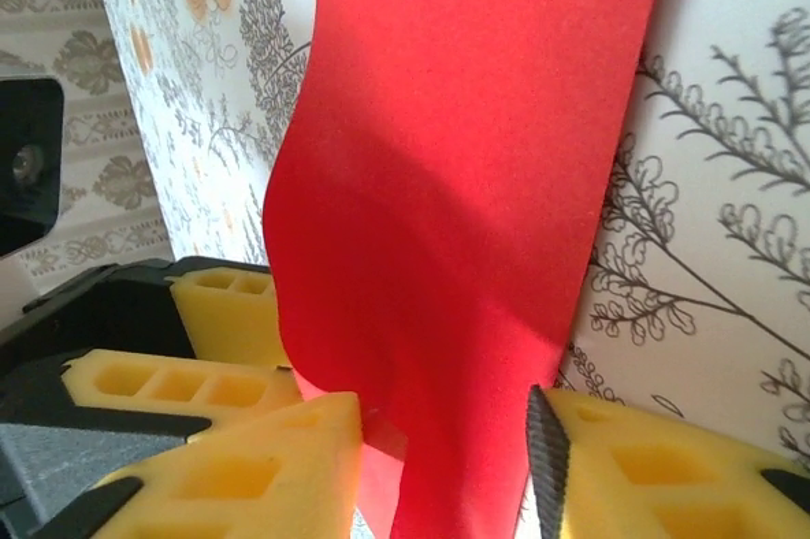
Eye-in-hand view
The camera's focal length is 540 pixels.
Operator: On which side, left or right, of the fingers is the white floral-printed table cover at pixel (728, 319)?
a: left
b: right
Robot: b
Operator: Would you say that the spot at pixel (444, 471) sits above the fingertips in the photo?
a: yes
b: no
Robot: b
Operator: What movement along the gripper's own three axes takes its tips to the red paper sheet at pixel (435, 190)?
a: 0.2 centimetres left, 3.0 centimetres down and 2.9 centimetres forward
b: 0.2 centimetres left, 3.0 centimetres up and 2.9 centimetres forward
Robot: b
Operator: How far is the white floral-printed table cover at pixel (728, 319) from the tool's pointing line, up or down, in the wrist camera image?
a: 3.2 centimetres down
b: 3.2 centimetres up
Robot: b
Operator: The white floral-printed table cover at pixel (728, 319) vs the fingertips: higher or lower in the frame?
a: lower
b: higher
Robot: b
